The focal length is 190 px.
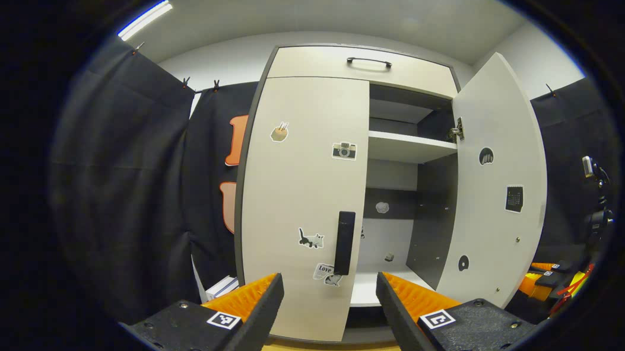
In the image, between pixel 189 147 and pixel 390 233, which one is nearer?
pixel 390 233

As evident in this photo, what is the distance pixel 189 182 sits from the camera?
0.888m

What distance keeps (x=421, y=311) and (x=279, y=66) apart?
576mm

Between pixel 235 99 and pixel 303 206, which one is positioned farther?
pixel 235 99

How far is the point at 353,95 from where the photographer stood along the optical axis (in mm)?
398

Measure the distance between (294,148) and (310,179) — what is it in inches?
3.25

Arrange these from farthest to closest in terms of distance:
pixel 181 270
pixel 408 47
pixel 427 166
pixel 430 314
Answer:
pixel 408 47 > pixel 181 270 > pixel 427 166 > pixel 430 314

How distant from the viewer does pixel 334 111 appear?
0.396 m

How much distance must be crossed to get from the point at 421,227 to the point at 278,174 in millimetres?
517

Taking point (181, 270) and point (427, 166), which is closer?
point (427, 166)

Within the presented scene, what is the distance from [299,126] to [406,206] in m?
0.511

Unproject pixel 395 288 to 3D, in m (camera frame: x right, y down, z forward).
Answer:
(0.057, 0.091, 0.103)

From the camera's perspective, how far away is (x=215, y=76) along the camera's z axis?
3.460 feet

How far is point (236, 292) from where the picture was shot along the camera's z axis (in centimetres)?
10.0

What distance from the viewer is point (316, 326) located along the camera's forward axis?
1.161 ft

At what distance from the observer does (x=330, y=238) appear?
365mm

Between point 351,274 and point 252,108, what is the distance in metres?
0.485

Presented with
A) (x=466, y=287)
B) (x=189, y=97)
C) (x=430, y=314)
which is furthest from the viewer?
(x=189, y=97)

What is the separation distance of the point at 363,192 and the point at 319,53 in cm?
43.9

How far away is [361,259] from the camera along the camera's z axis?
64.8 cm

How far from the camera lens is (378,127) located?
675mm

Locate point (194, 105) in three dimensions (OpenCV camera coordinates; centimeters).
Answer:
(-77.2, -51.6, 98.5)

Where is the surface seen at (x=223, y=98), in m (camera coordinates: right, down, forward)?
(-0.558, -0.538, 0.995)
